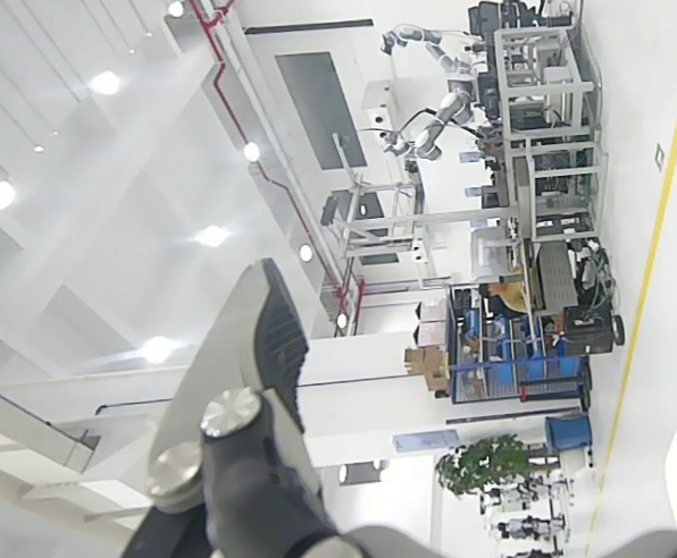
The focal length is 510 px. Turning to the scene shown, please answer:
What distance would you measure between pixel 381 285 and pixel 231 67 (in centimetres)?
333.1

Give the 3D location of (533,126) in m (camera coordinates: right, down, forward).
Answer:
(1.607, -1.297, 3.958)

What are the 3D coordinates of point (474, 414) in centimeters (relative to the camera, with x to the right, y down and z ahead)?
(156.0, 155.9, 582.5)

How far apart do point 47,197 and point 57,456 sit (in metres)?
2.304

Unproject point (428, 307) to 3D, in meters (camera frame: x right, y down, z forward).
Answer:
(1.087, 0.334, 6.072)

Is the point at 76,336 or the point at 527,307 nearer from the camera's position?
the point at 527,307

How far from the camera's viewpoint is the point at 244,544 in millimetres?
78

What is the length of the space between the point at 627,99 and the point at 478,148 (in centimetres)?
156.4

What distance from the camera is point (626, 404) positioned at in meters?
3.669

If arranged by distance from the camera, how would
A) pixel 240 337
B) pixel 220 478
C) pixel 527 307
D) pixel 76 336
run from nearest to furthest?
1. pixel 220 478
2. pixel 240 337
3. pixel 527 307
4. pixel 76 336

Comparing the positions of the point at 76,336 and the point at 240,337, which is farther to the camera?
the point at 76,336

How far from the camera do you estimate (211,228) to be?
6.850 meters

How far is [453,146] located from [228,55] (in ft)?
11.248

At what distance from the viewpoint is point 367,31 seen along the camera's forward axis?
646.9 cm

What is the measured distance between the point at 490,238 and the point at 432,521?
15.140 ft

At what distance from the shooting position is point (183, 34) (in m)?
6.297

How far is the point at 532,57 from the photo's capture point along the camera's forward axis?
13.055 feet

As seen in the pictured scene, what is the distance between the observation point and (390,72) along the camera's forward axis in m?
6.543

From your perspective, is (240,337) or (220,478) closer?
(220,478)

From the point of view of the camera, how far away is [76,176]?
5227 mm

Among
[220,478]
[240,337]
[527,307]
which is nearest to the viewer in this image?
[220,478]

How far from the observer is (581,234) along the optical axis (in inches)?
161.98

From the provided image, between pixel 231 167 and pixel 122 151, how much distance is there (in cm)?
185.2
